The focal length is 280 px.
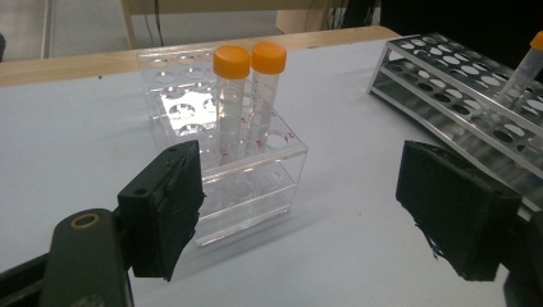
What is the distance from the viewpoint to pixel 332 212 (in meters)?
0.23

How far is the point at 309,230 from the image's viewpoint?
0.721ft

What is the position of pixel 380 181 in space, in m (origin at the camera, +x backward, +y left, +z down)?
(-0.268, -0.106, 0.026)

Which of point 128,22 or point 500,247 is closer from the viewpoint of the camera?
point 500,247

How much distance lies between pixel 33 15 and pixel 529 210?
8.979 ft

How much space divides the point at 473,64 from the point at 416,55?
0.212ft

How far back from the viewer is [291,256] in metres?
0.20

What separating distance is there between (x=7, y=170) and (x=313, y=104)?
30.1 cm

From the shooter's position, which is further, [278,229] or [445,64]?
[445,64]

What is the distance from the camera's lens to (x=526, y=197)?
10.08 inches

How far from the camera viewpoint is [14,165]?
0.23 m

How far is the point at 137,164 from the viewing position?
0.24 metres

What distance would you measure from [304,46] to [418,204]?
0.47 meters

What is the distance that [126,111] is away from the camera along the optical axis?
0.959 feet

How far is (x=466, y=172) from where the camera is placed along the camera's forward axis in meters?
0.07

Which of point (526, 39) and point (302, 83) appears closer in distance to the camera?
point (302, 83)

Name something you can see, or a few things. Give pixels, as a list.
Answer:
- clear plastic rack (256,192)

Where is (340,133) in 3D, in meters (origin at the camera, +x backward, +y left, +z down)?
(-0.311, -0.077, -0.022)
